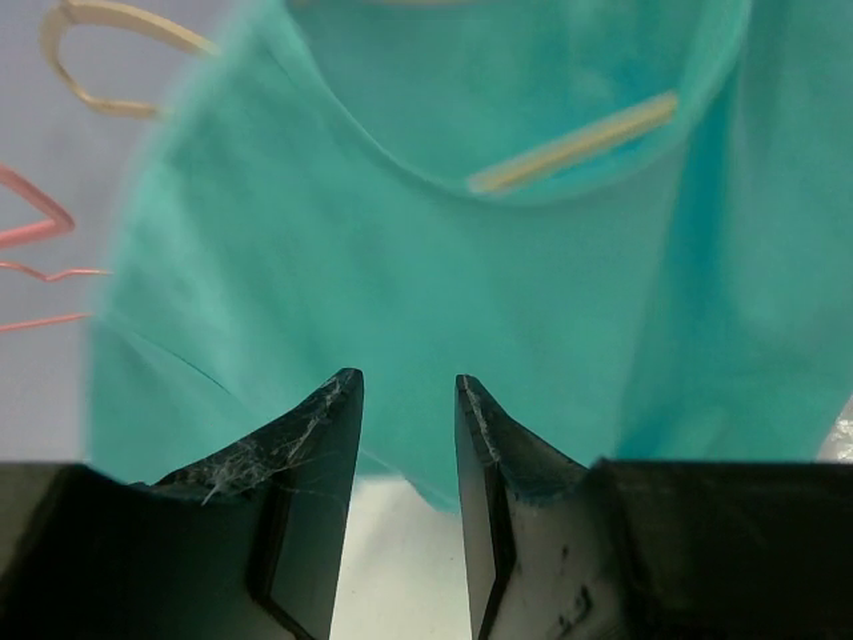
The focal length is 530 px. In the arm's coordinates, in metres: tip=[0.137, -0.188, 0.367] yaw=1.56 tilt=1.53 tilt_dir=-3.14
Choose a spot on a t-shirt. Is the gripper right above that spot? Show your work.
T-shirt: pixel (400, 254)
Where the gripper would land: (567, 600)
Error right in the picture ≈ -0.017 m
Error up in the picture ≈ 0.086 m
Picture right, in the arm's axes = (cos(yaw), sin(yaw)) = (cos(1.56), sin(1.56)) = (0.011, 1.000)
Picture up, in the arm's axes = (-sin(yaw), cos(yaw)) = (-1.000, 0.011)
Move = error right * picture right + error up * picture up = -0.017 * (0.011, 1.000) + 0.086 * (-1.000, 0.011) = (-0.086, -0.016) m
Goal = tip + move = (0.137, -0.188) + (-0.086, -0.016) = (0.051, -0.204) m
Length of the move = sqrt((-0.086)^2 + (-0.016)^2) = 0.087 m
Lined up (within 0.02 m)? 0.087 >= 0.02, so no
